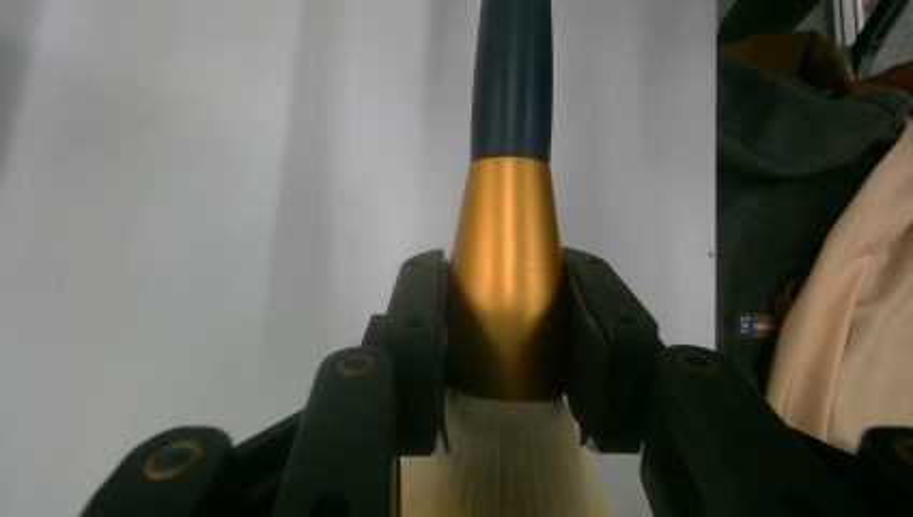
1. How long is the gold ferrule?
around 1.6 inches
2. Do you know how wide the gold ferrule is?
around 0.8 inches
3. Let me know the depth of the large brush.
around 2.8 inches
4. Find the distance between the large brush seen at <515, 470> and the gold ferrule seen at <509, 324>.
around 0.9 inches
